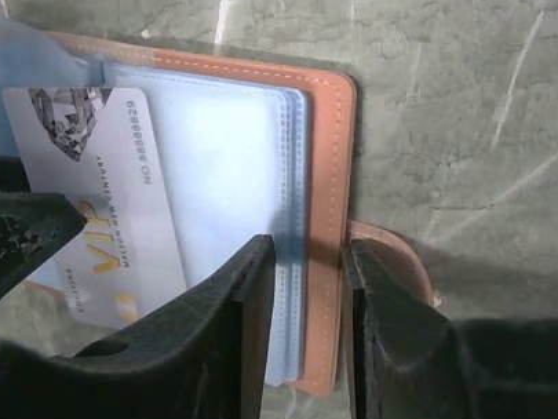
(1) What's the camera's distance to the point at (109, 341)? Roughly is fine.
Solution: 0.08m
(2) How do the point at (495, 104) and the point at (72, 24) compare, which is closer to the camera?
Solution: the point at (495, 104)
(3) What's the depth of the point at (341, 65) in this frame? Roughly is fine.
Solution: 0.13m
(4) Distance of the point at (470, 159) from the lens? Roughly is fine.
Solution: 0.13m
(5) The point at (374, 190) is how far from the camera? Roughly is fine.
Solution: 0.14m
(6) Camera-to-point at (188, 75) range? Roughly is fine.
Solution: 0.15m
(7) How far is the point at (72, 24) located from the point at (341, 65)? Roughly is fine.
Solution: 0.09m
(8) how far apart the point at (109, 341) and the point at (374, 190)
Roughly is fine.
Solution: 0.08m
